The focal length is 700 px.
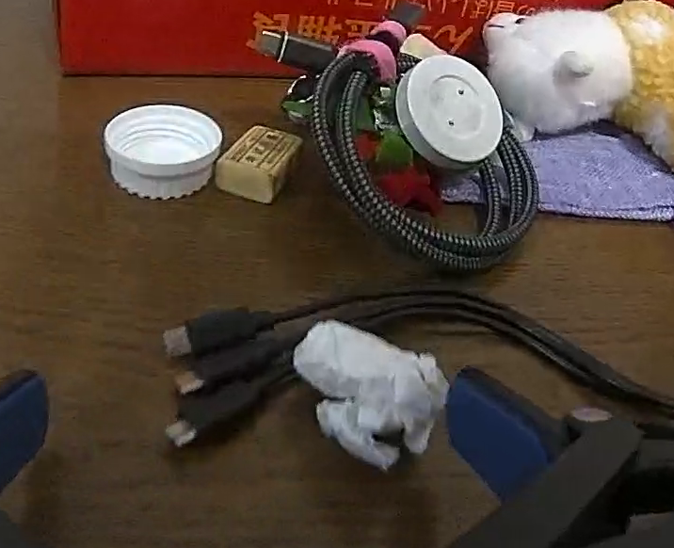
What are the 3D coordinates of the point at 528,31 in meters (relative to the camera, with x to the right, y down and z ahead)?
(0.085, -0.102, 0.283)

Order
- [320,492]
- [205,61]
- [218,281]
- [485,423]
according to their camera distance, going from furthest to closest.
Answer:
[205,61] > [218,281] > [320,492] > [485,423]

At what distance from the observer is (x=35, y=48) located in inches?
12.17

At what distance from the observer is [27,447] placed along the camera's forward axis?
0.127 metres

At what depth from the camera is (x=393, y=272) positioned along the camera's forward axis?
224 mm

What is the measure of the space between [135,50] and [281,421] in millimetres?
191

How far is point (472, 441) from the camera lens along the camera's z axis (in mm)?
134

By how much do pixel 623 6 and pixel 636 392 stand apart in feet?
0.653

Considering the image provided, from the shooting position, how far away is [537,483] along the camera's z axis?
0.276 feet

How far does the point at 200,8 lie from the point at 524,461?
239 millimetres

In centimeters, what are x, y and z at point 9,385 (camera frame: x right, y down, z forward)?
(-6.3, 2.3, 12.5)

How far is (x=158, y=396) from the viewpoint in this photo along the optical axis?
6.80 inches

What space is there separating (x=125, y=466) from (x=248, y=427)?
0.032m

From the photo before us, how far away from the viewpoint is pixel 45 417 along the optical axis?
135 millimetres

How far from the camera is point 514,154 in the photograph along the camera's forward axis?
0.262 m

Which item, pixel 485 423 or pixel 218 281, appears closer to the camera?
pixel 485 423

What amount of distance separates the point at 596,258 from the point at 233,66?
177 millimetres

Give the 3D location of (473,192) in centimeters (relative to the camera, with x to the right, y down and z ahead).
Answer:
(5.1, -2.9, 25.6)

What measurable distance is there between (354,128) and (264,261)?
0.168 feet

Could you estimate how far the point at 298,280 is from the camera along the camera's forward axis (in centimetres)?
21.5

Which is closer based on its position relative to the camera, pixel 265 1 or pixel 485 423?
pixel 485 423

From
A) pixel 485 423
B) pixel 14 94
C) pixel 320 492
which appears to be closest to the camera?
pixel 485 423

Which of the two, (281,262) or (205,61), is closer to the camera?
(281,262)
